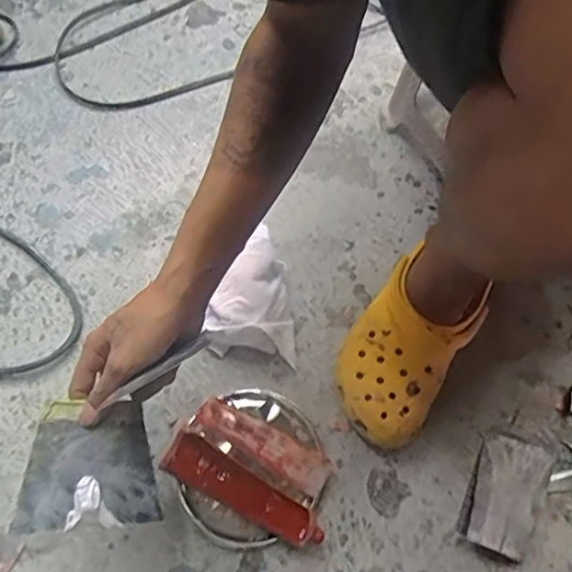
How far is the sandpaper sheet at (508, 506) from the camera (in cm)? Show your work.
Edges: (521, 439), (491, 551)
Actual size ≈ 11.6 cm
Apparent size = √((521 - 491)² + (551 - 439)²) = 116 px
Focal length ≈ 540 px
Depth = focal length · actual size / apparent size = 540 · 11.6 / 116 = 54.0 cm
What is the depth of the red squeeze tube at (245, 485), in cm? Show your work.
Edges: (171, 439), (319, 542)
Actual size ≈ 18.0 cm
Apparent size = √((319 - 171)² + (542 - 439)²) = 180 px
Depth = focal length · actual size / apparent size = 540 · 18.0 / 180 = 54.0 cm
